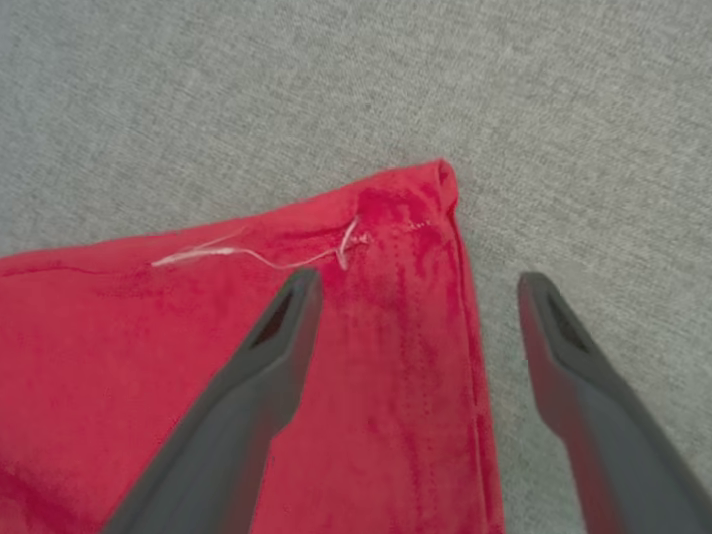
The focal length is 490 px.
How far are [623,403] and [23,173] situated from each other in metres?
0.19

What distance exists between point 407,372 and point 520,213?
5.4cm

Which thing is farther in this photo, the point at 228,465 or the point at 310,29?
the point at 310,29

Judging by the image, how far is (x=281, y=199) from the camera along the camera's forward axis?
0.15 m

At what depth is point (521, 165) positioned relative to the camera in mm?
132

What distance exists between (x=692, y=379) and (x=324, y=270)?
0.10 meters

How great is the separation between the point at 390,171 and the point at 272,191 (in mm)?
37

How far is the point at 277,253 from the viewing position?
0.14 meters

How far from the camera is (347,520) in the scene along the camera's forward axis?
141mm

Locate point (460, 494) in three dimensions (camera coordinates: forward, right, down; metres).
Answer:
(0.135, 0.028, 0.062)

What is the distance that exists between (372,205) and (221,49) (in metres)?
0.07

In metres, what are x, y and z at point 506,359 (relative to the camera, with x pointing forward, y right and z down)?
(0.135, 0.042, 0.026)

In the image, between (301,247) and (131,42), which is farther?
(131,42)

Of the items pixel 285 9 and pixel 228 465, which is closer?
pixel 228 465

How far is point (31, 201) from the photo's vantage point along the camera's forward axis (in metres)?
0.17

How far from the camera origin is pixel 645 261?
4.85 inches

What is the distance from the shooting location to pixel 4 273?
0.17 meters

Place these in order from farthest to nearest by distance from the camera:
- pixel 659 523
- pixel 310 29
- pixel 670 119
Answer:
1. pixel 310 29
2. pixel 670 119
3. pixel 659 523

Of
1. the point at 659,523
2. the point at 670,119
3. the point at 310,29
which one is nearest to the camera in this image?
the point at 659,523

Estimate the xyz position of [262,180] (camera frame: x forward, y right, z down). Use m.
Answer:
(0.150, -0.028, -0.026)

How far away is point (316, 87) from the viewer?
147 millimetres

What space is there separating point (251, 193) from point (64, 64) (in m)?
0.09

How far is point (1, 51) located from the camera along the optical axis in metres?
0.18
